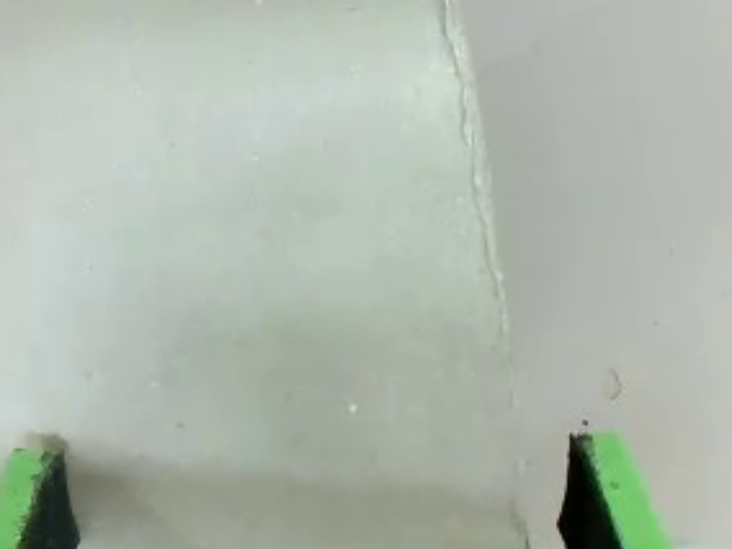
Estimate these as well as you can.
1. Tell me the depth offset from the surface at (289, 421) to the surface at (717, 119). I need it in centimeters. Tell me briefly.
16.3 cm farther.
2. Which of these is closer to the viewer: the surface at (382, 45) or the surface at (11, 279)? Answer in a sentence.
The closer one is the surface at (382, 45).
3. So how far is the surface at (11, 279) from the surface at (717, 215)? I need it in centimeters. Tell me briefly.
Somewhere around 24.2 cm.
